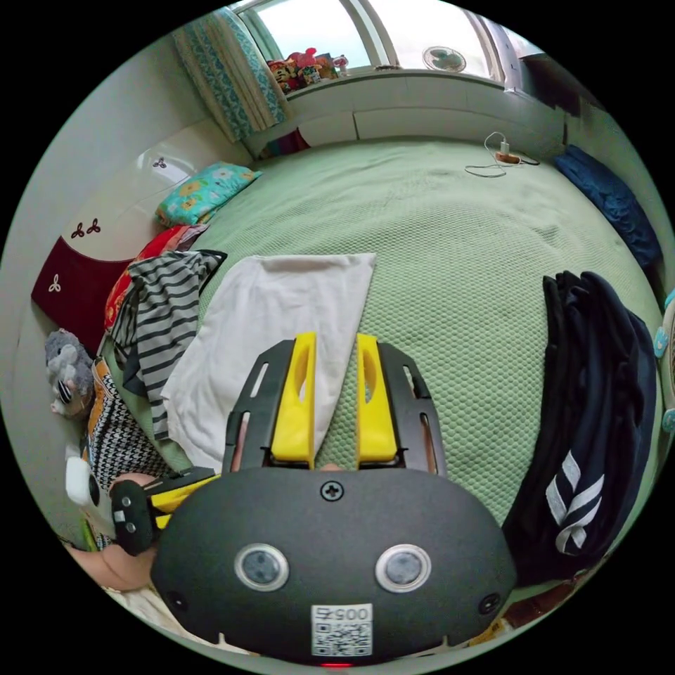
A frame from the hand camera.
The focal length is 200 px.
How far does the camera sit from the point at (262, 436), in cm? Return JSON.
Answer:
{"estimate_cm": 6.2}
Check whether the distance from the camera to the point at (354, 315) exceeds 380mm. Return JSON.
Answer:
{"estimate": false}
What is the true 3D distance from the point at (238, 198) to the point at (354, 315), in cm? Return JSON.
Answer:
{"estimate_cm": 93.0}
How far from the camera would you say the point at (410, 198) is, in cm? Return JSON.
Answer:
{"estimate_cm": 32.9}
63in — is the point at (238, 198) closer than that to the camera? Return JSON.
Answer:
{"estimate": true}
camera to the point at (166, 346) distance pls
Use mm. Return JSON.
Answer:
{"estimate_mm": 304}
